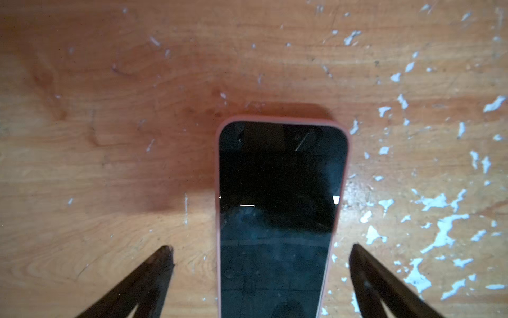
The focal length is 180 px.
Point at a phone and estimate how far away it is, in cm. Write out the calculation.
Location: (281, 206)
Endpoints: (216, 216), (338, 217)
Size in pixels = sqrt((338 - 216)**2 + (217 - 216)**2) = 122 px
Physical size ~ 7.6 cm
Distance from the camera = focal length * physical size / size in pixels = 180 * 7.6 / 122 = 11.2 cm
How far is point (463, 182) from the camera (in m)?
0.12
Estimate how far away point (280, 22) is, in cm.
9.1
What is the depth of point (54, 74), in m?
0.10
